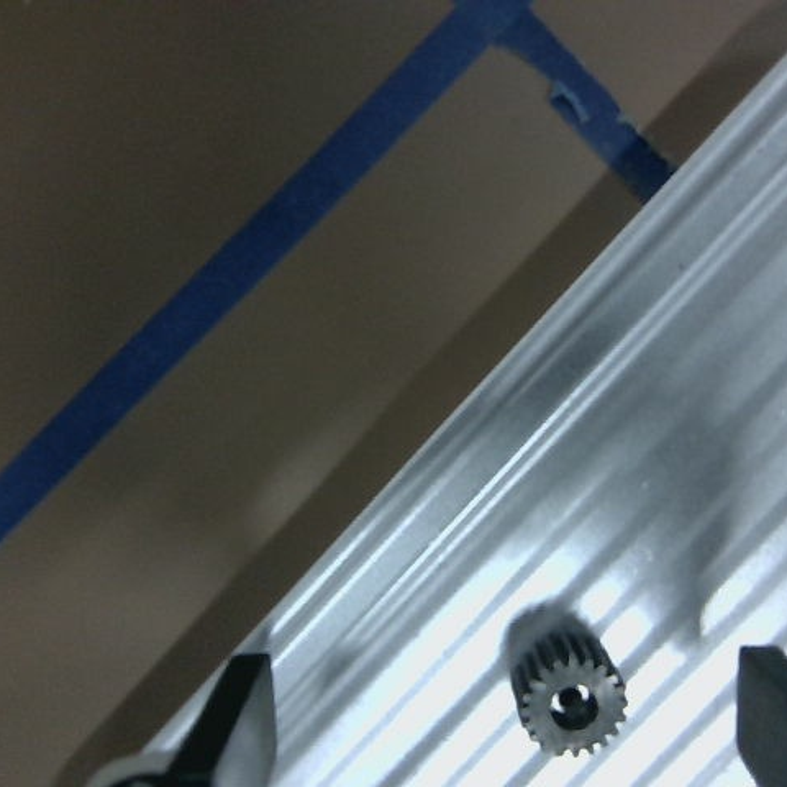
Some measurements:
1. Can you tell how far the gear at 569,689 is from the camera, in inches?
about 5.9 in
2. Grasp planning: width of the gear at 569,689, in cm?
about 2.0 cm
